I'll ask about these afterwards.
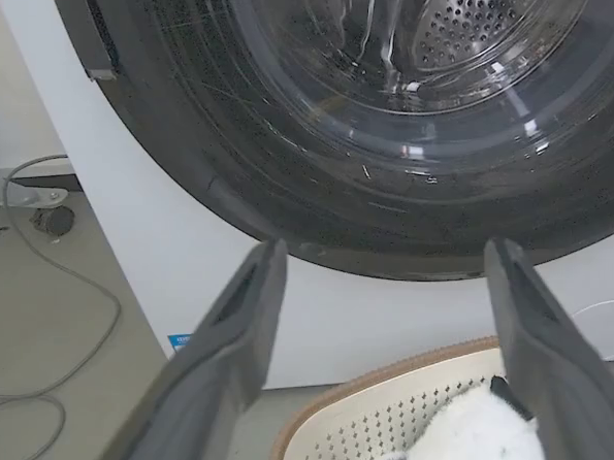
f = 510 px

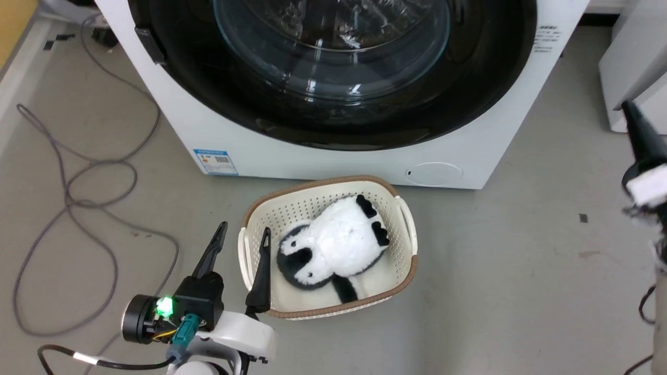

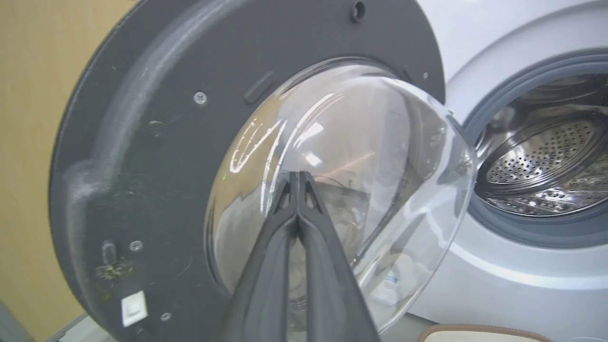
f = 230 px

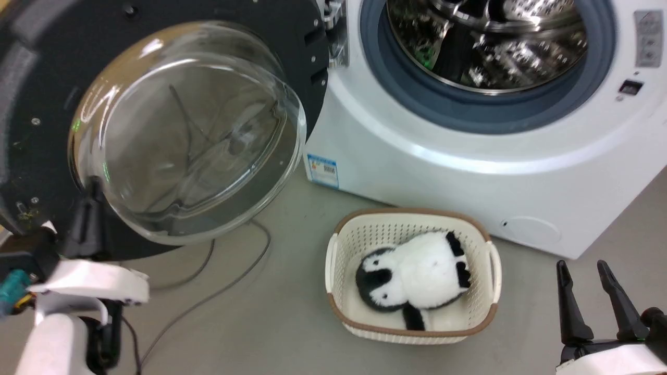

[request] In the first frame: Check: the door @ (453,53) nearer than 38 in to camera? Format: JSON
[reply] {"value": true}
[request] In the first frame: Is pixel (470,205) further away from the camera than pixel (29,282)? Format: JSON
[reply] {"value": false}
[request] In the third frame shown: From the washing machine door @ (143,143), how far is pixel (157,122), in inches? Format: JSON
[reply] {"value_in": 0.5}
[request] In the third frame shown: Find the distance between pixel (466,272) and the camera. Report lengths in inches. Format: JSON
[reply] {"value_in": 18.7}
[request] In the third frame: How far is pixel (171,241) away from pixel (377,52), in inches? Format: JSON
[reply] {"value_in": 8.9}
